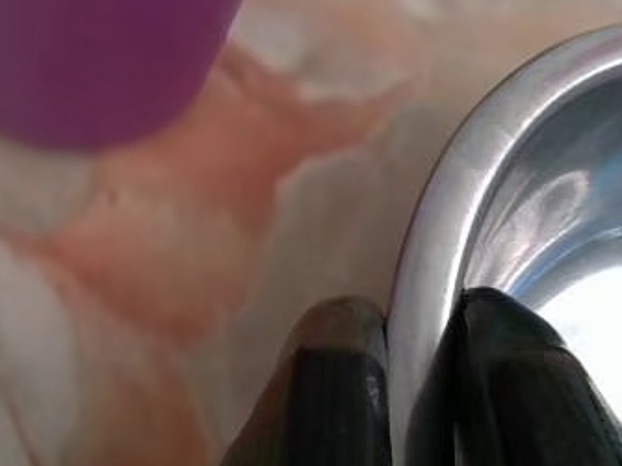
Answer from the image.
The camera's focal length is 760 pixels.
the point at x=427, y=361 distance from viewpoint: 8cm
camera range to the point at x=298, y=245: 15cm
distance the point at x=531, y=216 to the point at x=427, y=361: 6cm
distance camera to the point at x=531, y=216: 14cm
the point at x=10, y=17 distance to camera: 11cm
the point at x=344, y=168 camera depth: 16cm
